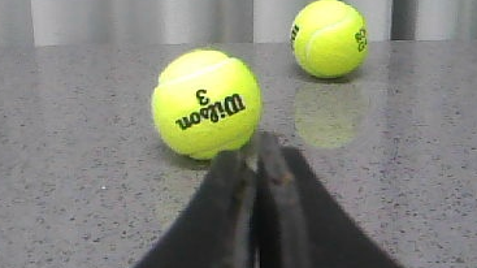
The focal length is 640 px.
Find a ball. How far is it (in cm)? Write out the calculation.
Location: (206, 96)
Edge pixels: (153, 121), (258, 84)
Size in the image = √((258 − 153)² + (121 − 84)²) = 111 px
Actual size ≈ 6.7 cm
Distance = focal length × actual size ÷ size in the image = 640 × 6.7 ÷ 111 = 38.6 cm
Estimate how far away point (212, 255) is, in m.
0.08
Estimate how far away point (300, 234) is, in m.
0.09
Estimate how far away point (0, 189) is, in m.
0.37
